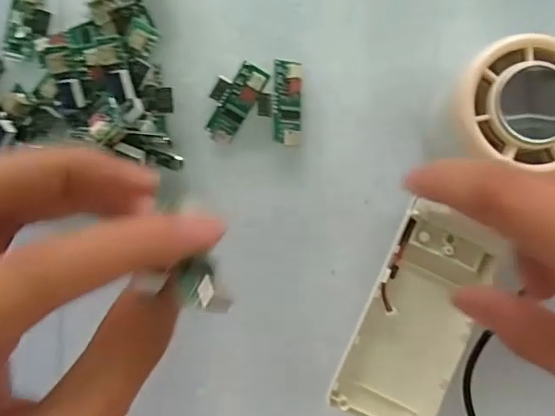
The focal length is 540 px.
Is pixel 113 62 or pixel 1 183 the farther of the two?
pixel 113 62

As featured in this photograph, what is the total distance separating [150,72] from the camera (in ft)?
0.82

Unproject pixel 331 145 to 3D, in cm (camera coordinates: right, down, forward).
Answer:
(2.5, -3.0, 25.1)

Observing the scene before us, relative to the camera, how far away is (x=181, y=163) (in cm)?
25.1

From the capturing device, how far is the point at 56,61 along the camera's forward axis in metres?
0.24

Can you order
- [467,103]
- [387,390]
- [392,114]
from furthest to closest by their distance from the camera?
[392,114]
[387,390]
[467,103]

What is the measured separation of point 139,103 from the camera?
0.769 feet

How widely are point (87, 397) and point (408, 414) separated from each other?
135mm

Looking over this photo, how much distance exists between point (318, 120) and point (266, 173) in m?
0.04

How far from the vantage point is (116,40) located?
235 millimetres

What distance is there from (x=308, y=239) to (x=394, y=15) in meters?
0.12

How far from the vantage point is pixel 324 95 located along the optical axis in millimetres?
250

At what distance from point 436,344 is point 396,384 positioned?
0.02 metres

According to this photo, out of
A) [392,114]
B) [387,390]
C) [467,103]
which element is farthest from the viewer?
[392,114]

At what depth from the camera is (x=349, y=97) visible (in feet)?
0.82

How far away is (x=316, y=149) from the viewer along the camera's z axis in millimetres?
251

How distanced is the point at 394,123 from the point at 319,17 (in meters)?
0.06

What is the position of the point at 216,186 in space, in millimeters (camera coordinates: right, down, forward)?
(-28, -11, 252)

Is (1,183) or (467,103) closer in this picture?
(1,183)

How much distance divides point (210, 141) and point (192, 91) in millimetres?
26

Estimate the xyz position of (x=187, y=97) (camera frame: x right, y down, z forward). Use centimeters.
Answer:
(-4.3, -5.3, 25.3)

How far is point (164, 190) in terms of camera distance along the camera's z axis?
249 mm
